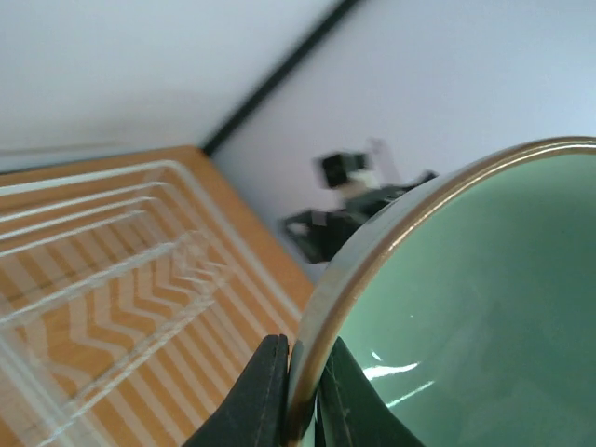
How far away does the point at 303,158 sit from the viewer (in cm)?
83.8

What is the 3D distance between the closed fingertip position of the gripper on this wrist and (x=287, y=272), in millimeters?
700

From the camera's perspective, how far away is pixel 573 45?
63.2 centimetres

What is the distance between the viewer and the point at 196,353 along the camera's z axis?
19.20 inches

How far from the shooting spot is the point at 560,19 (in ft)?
2.062

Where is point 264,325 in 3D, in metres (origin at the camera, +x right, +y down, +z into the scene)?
(-0.052, 0.174, 0.630)

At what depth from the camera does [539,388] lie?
0.130m

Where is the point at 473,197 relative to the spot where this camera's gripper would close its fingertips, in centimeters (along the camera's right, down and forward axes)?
(4.9, -4.2, 0.8)

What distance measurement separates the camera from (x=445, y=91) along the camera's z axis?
0.715 m

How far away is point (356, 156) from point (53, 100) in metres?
0.354

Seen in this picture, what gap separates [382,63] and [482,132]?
0.797 ft

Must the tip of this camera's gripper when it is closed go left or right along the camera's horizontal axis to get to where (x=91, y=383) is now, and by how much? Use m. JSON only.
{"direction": "left", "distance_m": 0.210}

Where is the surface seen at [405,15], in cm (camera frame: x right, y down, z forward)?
(21.4, -40.5, 69.9)

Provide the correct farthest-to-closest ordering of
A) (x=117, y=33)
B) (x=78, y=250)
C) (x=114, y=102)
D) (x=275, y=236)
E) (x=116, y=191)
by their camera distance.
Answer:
(x=275, y=236), (x=116, y=191), (x=114, y=102), (x=78, y=250), (x=117, y=33)

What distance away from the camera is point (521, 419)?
0.131 m

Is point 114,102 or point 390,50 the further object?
point 390,50

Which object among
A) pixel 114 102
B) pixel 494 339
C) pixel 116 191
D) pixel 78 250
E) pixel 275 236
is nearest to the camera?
pixel 494 339

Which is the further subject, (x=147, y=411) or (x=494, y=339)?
(x=147, y=411)

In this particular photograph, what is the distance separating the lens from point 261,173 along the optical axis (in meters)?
0.878

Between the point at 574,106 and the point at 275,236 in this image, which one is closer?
the point at 574,106

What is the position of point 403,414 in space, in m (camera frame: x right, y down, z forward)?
(0.038, 0.066, 0.125)

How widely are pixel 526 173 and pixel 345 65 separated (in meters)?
0.738

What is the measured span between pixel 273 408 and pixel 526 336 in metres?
0.110

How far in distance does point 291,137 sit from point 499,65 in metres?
0.434

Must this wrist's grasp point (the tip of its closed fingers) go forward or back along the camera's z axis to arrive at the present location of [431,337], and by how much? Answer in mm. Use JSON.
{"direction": "forward", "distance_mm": 33}

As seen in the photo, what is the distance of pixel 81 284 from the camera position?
1.394 feet

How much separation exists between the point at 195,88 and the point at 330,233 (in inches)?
14.50
